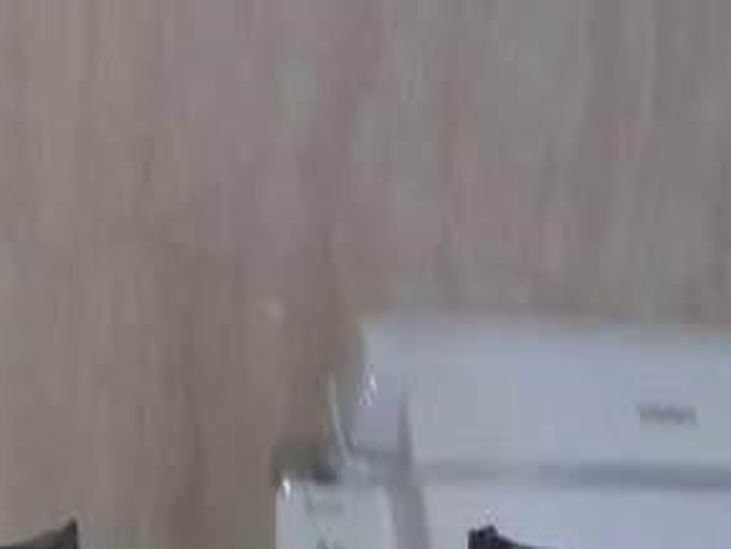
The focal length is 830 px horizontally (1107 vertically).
**What's the 3D distance the spot at pixel (120, 64) to the spot at pixel (514, 94)? Answer in a sentence.**
From the spot at pixel (120, 64) to the spot at pixel (514, 94) it is 37.4 cm.

**what is distance of the spot at pixel (583, 135) to the camera
Answer in a sentence.**
Relative to the camera, the spot at pixel (583, 135) sits at a depth of 83.1 cm.

**From this vantage point, how far off is the spot at pixel (583, 239)? Answer in a sentence.**
The spot at pixel (583, 239) sits 85.4 cm from the camera.

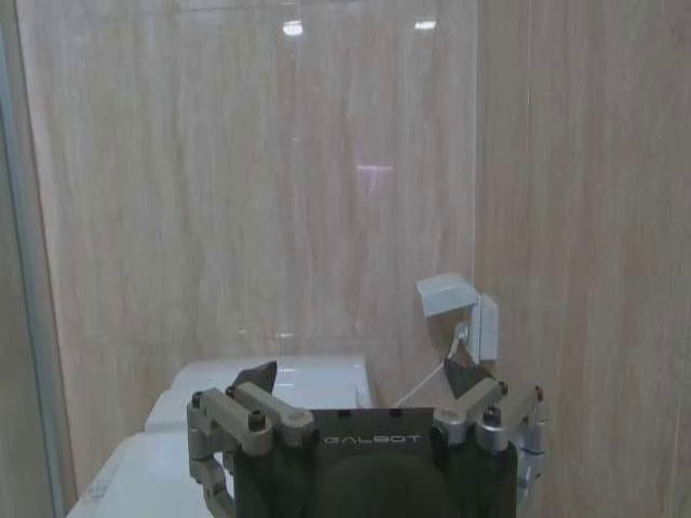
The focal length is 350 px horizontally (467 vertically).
**What's the 3D distance the spot at pixel (436, 310) to the spot at pixel (551, 267)? Answer in a sentence.**
From the spot at pixel (436, 310) to the spot at pixel (551, 267) it is 24.0 cm.

**what is distance of the spot at pixel (565, 411) to the camera
Answer in a sentence.**
Relative to the camera, the spot at pixel (565, 411) sits at a depth of 48.3 cm.

**From this vantage point, how far off is the spot at pixel (463, 66)? Answer in a sentence.**
The spot at pixel (463, 66) sits 80.2 cm from the camera.

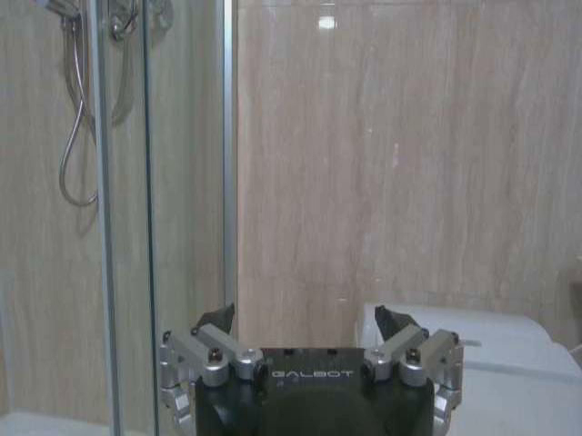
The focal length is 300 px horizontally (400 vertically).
**What's the 3D distance the spot at pixel (341, 34) to the spot at pixel (41, 313)? Answer in a sentence.**
From the spot at pixel (341, 34) to the spot at pixel (41, 313) it is 119.5 cm.

**what is distance of the spot at pixel (75, 367) to the camera
Answer in a sentence.**
Relative to the camera, the spot at pixel (75, 367) sits at a depth of 100.6 cm.

**From this vantage point, how far off is the spot at pixel (41, 313)? Answer in a sentence.**
The spot at pixel (41, 313) sits 100.4 cm from the camera.

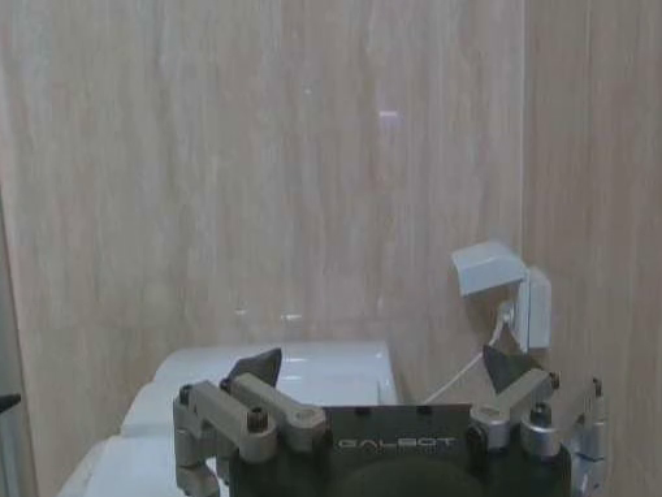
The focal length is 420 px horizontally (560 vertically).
**What's the 3D distance the spot at pixel (0, 459) to the spot at pixel (187, 3)? Answer in a sentence.**
From the spot at pixel (0, 459) to the spot at pixel (187, 3) it is 81.5 cm.

**what is distance of the spot at pixel (238, 245) to the camera
Answer in a sentence.**
Relative to the camera, the spot at pixel (238, 245) sits at a depth of 87.1 cm.

**From this vantage point, how far off is the spot at pixel (658, 411)? Answer in a sentence.**
The spot at pixel (658, 411) sits 40.8 cm from the camera.

